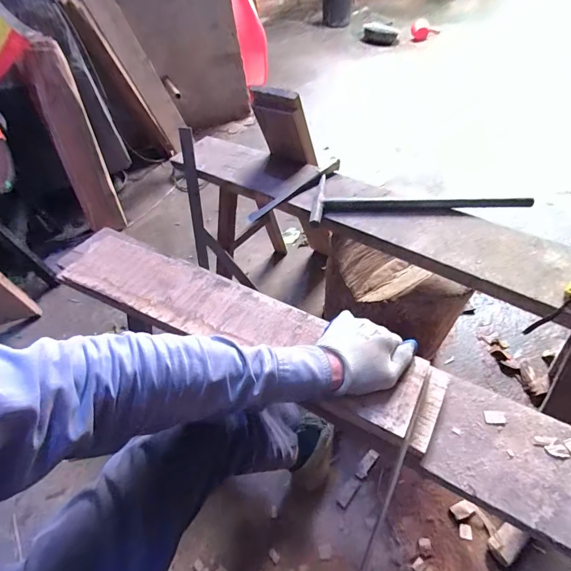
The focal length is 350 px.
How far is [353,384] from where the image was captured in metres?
0.41

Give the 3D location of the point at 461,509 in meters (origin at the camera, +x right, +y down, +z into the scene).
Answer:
(0.373, 0.476, 0.742)

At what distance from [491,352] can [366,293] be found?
1.513 ft

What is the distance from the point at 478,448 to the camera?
1.333 ft

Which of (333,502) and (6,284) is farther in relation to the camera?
(6,284)

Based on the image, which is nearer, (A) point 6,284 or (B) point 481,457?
(B) point 481,457

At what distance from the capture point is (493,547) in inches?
27.05

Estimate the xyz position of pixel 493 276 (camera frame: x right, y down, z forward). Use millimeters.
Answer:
(340, -15, 572)

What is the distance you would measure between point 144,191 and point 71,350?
1577 millimetres

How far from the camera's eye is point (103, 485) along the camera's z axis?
427mm

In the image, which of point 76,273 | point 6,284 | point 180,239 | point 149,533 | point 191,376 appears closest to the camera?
point 191,376

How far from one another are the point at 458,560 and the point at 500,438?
1.580 feet

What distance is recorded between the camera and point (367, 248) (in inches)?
33.29

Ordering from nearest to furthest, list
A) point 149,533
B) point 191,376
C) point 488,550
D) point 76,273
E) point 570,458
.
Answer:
1. point 191,376
2. point 570,458
3. point 149,533
4. point 76,273
5. point 488,550

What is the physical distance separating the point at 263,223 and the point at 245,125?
106.7cm

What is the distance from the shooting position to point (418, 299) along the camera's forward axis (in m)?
0.70

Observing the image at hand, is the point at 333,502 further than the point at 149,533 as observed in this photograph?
Yes

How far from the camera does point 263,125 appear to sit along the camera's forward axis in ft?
2.68

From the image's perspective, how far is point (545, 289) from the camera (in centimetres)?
54.5

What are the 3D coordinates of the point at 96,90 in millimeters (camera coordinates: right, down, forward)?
(-798, -825, 1476)

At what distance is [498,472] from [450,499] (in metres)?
0.47

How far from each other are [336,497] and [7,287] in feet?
3.83

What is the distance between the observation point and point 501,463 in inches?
15.52
